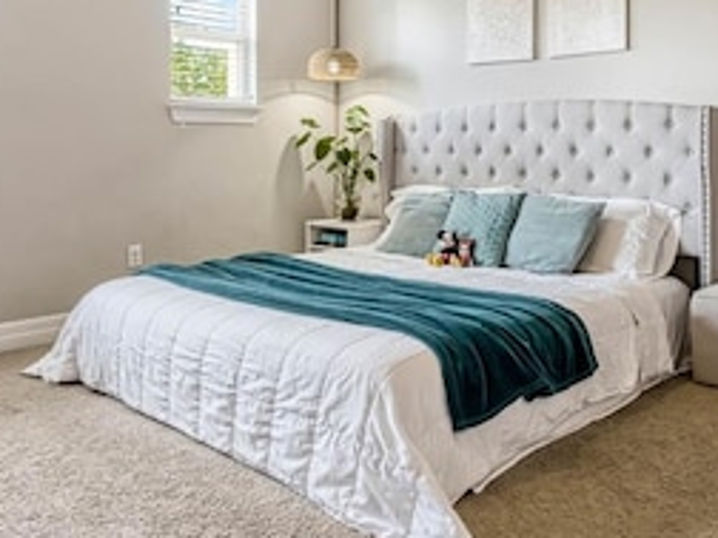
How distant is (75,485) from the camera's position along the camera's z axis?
2755 mm

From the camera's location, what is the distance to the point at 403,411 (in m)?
2.32

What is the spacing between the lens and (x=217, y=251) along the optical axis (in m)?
5.19

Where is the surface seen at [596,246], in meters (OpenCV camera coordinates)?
(1.21, -0.13, 3.81)

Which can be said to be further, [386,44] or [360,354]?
[386,44]

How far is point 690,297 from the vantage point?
3619mm

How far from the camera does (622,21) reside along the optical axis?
3983 millimetres

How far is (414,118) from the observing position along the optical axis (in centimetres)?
503

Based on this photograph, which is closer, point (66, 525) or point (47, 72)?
point (66, 525)

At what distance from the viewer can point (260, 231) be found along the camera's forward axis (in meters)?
5.39

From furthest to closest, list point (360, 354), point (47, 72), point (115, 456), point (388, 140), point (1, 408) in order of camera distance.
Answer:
point (388, 140) → point (47, 72) → point (1, 408) → point (115, 456) → point (360, 354)

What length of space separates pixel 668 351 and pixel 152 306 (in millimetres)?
2270

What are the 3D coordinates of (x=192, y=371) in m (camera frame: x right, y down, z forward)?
(-0.59, 0.35, 2.98)

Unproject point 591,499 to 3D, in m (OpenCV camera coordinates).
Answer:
(0.74, 0.71, 2.48)

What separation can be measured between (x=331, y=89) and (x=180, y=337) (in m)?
3.13

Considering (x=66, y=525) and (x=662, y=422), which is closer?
(x=66, y=525)

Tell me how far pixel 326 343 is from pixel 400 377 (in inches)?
12.6

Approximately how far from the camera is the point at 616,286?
11.2 feet

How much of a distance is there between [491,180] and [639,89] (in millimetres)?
1032

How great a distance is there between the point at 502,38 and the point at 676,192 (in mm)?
1502

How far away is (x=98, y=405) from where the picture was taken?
346 centimetres

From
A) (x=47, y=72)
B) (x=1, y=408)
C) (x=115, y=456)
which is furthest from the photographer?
(x=47, y=72)

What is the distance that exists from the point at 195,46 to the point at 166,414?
105 inches
